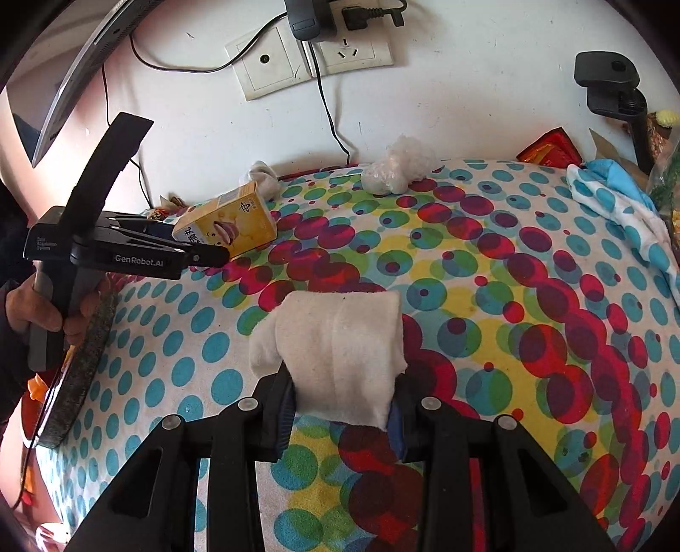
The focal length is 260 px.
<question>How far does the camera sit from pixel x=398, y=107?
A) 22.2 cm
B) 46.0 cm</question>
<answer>A) 22.2 cm</answer>
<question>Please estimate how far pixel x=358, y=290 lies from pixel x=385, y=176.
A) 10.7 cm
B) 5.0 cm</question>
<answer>A) 10.7 cm</answer>
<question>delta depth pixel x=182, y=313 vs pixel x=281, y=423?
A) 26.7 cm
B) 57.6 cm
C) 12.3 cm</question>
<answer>C) 12.3 cm</answer>
